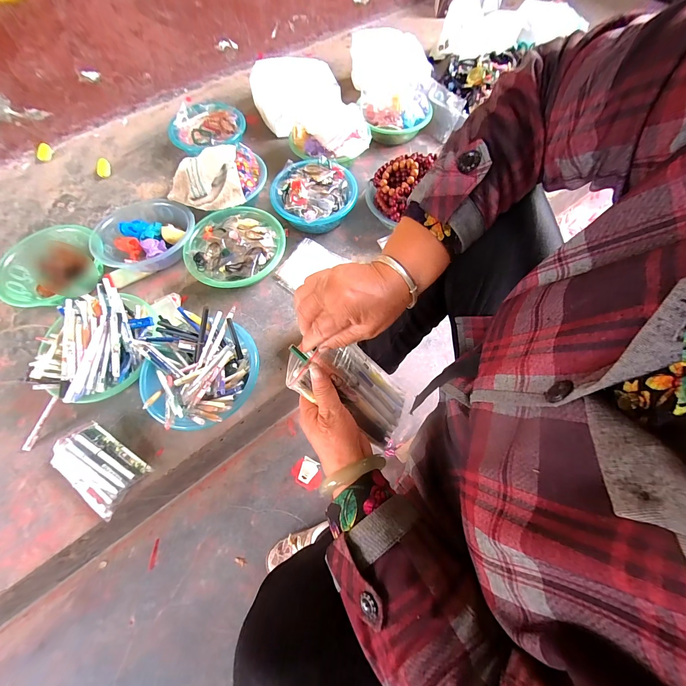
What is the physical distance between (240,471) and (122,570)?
0.31 meters

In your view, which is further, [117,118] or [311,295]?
[117,118]

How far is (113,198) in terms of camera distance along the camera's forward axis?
0.90 metres

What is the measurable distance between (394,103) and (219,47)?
76.4 cm

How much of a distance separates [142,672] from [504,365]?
35.41 inches

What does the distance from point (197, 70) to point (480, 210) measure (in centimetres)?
139.2

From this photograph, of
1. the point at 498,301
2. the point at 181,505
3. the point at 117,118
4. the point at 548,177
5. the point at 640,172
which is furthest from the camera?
the point at 117,118

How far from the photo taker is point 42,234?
29.20 inches

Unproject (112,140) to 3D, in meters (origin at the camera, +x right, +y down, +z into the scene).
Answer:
(-0.811, -0.712, 1.034)

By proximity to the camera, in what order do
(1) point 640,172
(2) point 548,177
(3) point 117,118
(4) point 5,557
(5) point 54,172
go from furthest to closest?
(3) point 117,118
(5) point 54,172
(4) point 5,557
(2) point 548,177
(1) point 640,172

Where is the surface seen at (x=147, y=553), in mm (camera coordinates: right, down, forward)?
(-451, 486, 677)

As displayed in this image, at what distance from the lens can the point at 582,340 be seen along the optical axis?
0.18m

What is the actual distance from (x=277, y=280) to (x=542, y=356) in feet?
2.12

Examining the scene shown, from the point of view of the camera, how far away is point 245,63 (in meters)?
1.18

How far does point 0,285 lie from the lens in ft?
2.25

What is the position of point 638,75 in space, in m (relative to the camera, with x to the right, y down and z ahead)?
(0.188, -0.170, 0.187)

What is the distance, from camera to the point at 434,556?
0.848ft

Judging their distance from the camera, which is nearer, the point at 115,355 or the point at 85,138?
the point at 115,355

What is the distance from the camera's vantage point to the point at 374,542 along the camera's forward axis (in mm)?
252

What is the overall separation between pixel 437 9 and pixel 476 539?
206.3 centimetres

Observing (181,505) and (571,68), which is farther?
(181,505)

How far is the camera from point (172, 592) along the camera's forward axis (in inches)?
25.16

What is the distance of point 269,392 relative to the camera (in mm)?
632
